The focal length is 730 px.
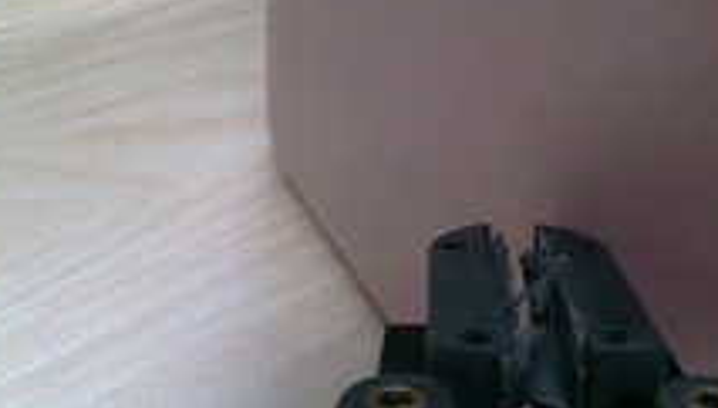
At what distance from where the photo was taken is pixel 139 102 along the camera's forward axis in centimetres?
21.3

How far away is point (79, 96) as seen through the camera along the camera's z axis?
212mm

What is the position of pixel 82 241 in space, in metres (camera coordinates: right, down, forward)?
(-0.065, 0.009, 0.183)

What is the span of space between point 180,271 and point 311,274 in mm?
31

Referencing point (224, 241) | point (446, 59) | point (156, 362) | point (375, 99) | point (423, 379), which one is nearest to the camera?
point (423, 379)

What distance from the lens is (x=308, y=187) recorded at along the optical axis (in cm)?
18.8

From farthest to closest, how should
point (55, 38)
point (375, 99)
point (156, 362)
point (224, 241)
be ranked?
point (55, 38) → point (224, 241) → point (156, 362) → point (375, 99)

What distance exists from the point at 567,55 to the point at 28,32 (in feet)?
0.61

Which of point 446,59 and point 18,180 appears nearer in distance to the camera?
point 446,59

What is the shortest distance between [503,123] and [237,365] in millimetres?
93

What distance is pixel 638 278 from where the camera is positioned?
90 millimetres

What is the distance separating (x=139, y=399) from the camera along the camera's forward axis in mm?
159

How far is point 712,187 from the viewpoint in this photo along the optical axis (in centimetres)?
7.6

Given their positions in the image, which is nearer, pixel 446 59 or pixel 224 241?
pixel 446 59

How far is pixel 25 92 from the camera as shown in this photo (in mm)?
211

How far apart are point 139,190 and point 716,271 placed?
5.88 inches

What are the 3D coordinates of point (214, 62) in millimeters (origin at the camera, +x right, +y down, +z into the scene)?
(-42, -42, 227)

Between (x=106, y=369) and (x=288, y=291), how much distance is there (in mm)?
43

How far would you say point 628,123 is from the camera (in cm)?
8.2

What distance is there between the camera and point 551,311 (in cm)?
9.0

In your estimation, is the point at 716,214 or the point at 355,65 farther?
the point at 355,65

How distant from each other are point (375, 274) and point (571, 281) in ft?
0.29

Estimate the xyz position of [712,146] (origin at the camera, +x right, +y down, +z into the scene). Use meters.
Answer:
(0.038, -0.006, 0.074)
